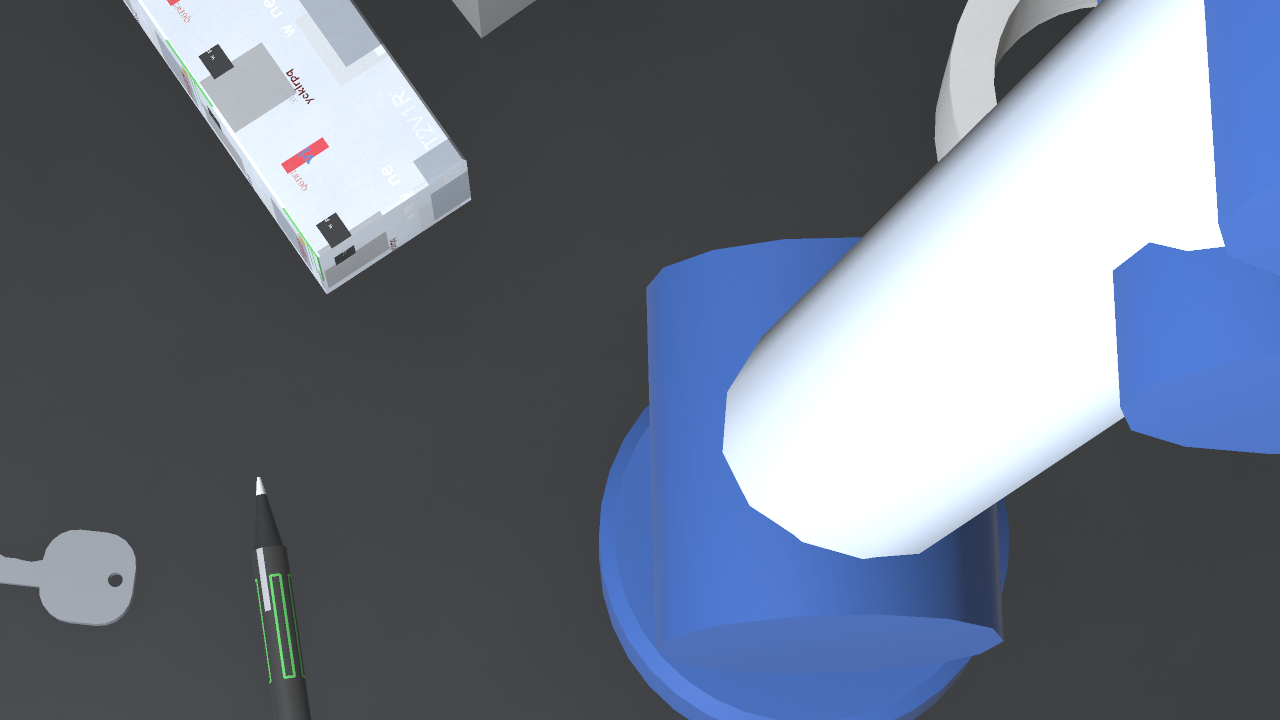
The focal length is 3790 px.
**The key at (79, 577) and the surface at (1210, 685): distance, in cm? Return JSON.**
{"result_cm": 30.7}

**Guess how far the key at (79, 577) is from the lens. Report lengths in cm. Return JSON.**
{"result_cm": 102.7}

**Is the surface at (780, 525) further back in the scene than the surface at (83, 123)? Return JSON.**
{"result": false}

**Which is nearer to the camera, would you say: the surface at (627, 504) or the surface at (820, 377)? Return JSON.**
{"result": "surface at (820, 377)"}

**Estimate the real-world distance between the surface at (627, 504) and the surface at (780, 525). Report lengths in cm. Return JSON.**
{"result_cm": 13.3}

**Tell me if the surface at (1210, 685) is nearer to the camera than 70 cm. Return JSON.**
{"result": false}

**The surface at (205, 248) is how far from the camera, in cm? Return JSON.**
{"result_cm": 105.3}

